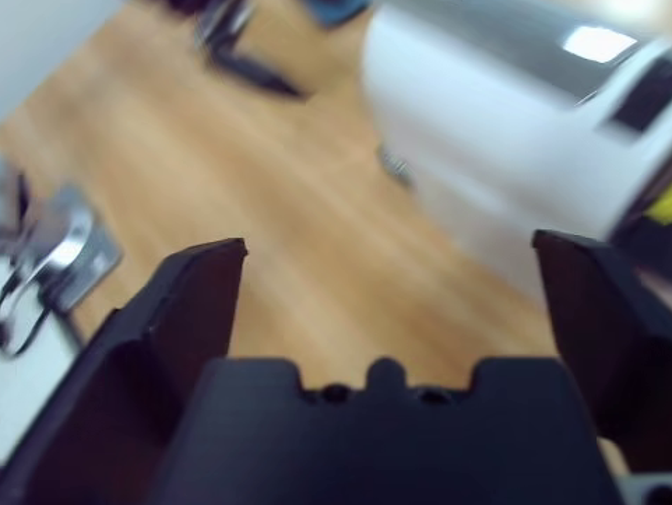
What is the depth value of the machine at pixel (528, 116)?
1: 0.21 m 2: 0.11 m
1

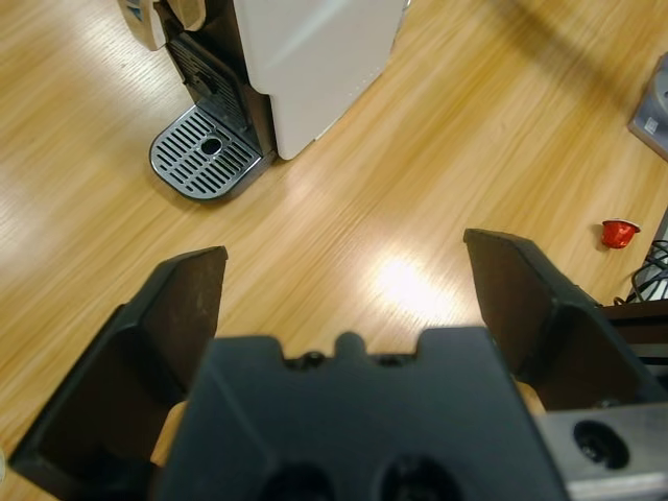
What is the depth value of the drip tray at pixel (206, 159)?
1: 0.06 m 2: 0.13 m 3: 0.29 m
3

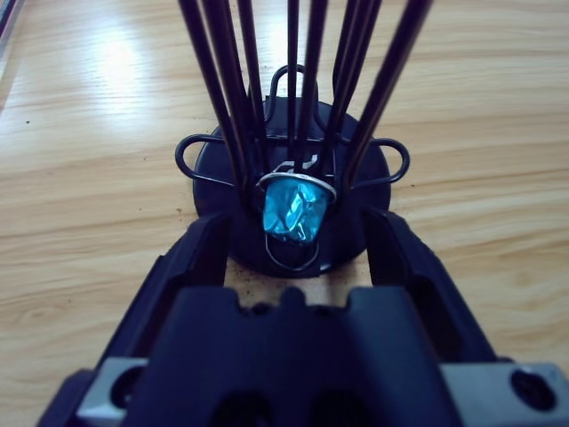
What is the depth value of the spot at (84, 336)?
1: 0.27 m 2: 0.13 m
2

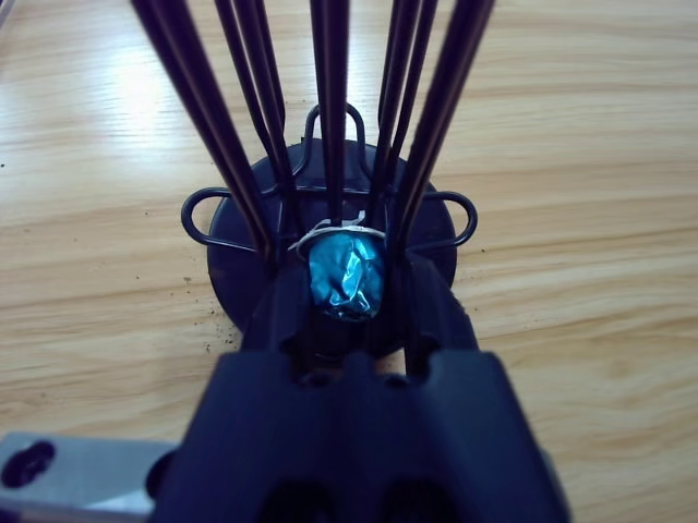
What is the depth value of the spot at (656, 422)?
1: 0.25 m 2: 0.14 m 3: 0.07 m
2

